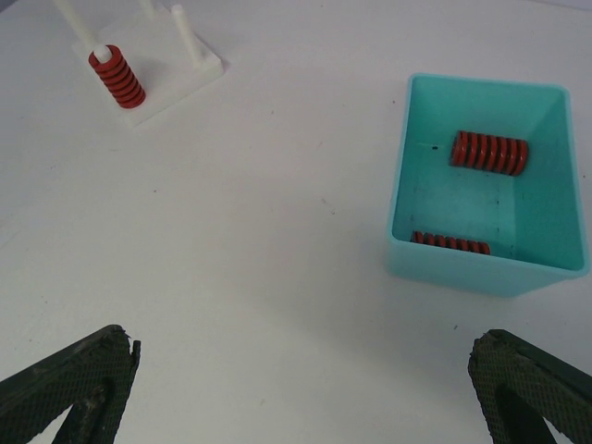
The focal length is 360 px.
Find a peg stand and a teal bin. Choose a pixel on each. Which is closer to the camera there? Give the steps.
Peg stand: pixel (200, 65), depth ≈ 39.7 cm
Teal bin: pixel (482, 267), depth ≈ 21.6 cm
Compare the depths: 21.6 < 39.7
Closer: teal bin
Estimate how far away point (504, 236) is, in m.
0.283
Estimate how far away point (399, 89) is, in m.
0.371
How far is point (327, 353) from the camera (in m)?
0.256
